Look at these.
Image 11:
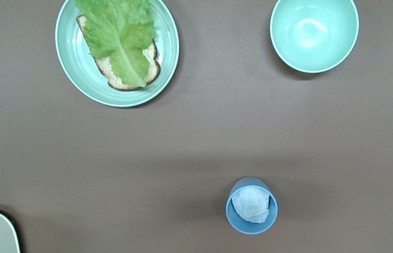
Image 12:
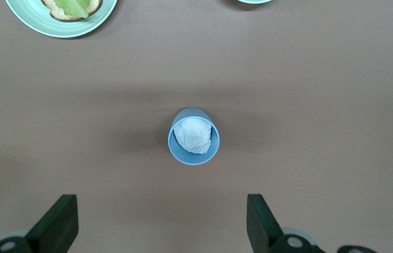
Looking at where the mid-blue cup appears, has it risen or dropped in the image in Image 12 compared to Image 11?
risen
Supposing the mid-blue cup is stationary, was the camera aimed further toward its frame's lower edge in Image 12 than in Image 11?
yes
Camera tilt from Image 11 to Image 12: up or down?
down
